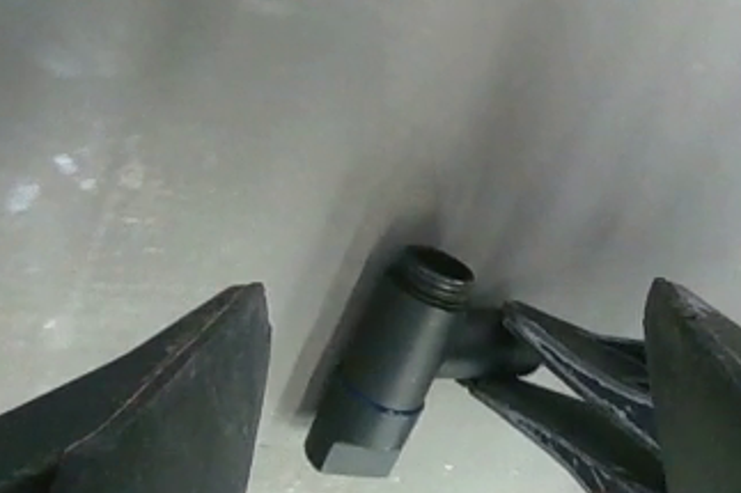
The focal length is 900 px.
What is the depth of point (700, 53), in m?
0.28
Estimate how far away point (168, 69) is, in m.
0.18
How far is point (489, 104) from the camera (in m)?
0.24
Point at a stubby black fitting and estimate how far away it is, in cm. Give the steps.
Pixel: (381, 374)
Opposite edges: (338, 473), (440, 250)
Apparent size = sqrt((440 - 338)**2 + (473 - 250)**2) = 245 px
Actual size ~ 6.7 cm
Depth = focal length * actual size / apparent size = 900 * 6.7 / 245 = 24.6 cm
